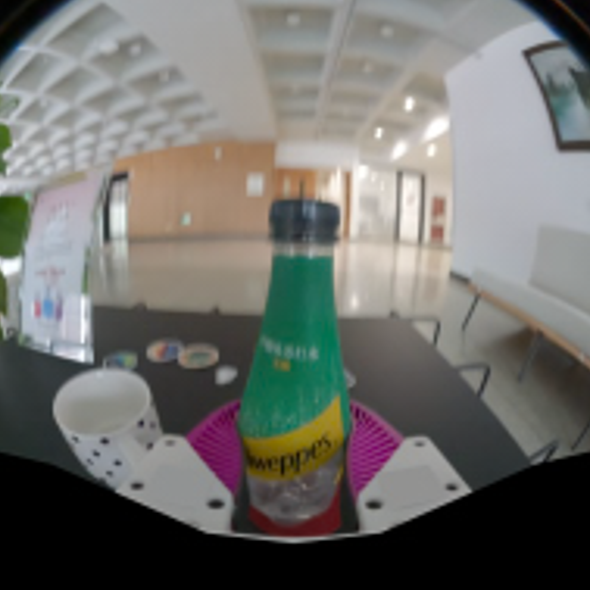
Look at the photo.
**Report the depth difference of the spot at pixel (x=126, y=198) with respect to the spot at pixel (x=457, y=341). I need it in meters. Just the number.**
4.81

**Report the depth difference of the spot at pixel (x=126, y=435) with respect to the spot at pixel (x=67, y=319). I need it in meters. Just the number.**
-0.19

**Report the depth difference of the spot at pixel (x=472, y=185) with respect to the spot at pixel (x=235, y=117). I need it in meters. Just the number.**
-2.21

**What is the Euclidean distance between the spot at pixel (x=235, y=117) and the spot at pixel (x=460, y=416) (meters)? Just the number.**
5.95

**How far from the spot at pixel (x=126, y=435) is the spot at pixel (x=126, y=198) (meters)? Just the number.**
8.13

